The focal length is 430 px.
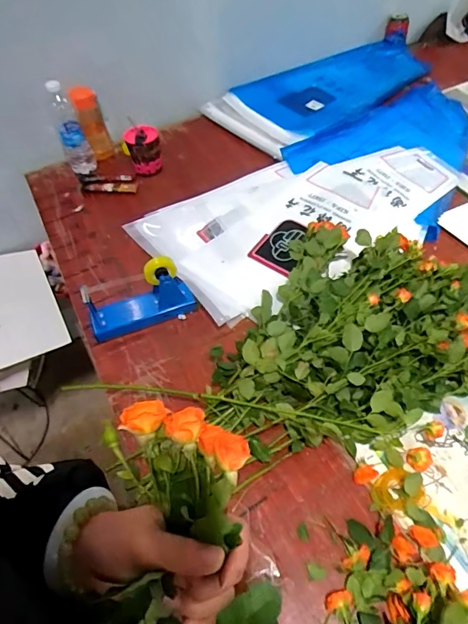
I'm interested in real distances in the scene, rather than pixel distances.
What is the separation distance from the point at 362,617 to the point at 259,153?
1.042m

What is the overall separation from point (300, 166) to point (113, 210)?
1.562 ft

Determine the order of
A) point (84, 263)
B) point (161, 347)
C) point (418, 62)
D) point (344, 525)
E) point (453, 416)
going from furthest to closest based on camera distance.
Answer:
point (418, 62) → point (84, 263) → point (161, 347) → point (453, 416) → point (344, 525)

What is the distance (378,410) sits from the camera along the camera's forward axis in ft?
2.222

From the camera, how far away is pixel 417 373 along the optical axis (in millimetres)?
732

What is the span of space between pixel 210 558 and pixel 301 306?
1.951 feet

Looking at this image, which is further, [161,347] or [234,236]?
[234,236]

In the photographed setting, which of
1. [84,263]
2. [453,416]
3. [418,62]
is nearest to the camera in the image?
[453,416]

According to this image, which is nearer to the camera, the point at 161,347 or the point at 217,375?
the point at 217,375

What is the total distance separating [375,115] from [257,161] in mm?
358

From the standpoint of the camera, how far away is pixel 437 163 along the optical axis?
3.480ft

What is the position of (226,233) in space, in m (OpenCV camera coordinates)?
(-0.018, -0.175, 0.962)

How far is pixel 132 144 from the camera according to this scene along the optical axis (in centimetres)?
106.7

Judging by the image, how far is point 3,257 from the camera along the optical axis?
134.4 cm

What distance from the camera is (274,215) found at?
97.6 cm

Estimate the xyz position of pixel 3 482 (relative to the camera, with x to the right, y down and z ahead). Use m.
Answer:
(-0.195, 0.145, 0.367)

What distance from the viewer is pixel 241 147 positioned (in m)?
1.187

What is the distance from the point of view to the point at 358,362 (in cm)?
72.0

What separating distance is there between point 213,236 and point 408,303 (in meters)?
0.443

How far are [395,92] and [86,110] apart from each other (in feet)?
2.883

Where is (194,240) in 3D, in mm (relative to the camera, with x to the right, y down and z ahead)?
(-92, -167, 1003)

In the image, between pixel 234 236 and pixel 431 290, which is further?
pixel 234 236

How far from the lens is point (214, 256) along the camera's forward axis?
3.086 feet
